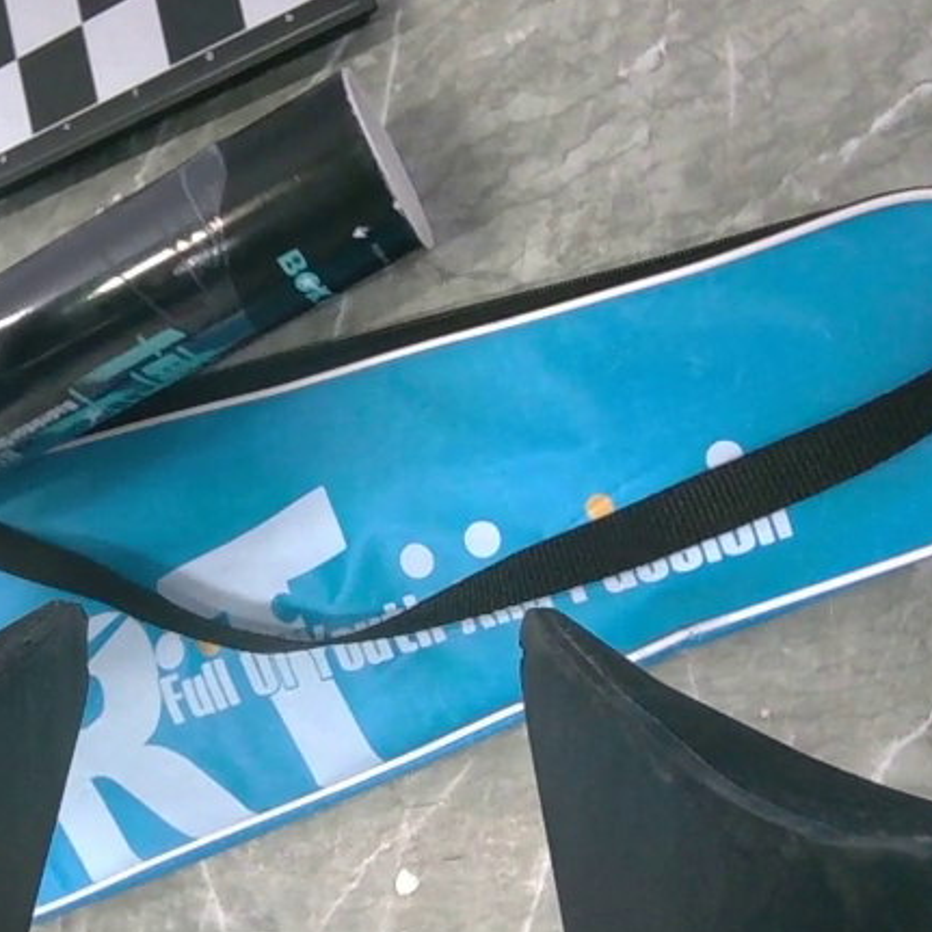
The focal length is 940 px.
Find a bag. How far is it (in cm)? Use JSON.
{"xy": [664, 444], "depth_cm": 28.5}
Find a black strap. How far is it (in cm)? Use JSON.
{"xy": [848, 444], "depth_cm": 25.9}
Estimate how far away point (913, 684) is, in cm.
28.9
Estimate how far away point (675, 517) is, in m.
0.281
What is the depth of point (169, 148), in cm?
39.7
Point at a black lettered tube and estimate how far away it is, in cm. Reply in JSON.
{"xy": [282, 217], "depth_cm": 29.6}
